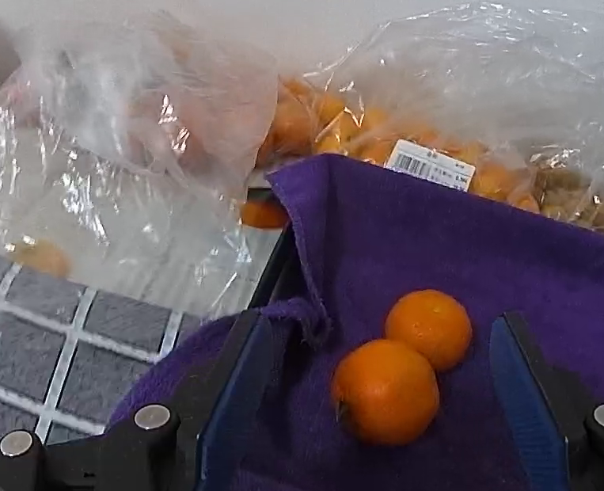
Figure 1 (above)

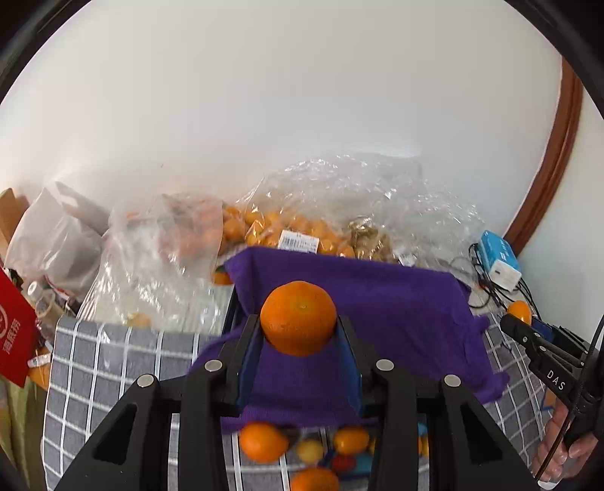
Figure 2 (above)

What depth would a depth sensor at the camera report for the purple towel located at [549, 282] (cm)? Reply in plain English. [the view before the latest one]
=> Depth: 28.1 centimeters.
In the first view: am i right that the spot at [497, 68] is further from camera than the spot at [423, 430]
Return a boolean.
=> True
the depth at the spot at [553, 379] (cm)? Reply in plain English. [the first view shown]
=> 8.2 centimeters or so.
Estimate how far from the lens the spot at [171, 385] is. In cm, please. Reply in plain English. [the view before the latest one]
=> That's 15.5 centimeters.
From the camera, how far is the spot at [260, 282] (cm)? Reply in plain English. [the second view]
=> It's roughly 29.7 centimeters from the lens.
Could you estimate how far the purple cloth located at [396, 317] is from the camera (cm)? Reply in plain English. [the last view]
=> About 29.2 centimeters from the camera.
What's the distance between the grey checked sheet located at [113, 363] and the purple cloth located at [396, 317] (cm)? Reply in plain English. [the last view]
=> Approximately 36.2 centimeters.
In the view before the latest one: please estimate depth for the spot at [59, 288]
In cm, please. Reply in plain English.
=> About 21.2 centimeters.
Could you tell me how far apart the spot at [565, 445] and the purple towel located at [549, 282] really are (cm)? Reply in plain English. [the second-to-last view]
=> roughly 24.4 centimeters
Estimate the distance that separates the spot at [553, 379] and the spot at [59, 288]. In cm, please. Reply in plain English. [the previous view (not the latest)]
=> That's roughly 20.9 centimeters.
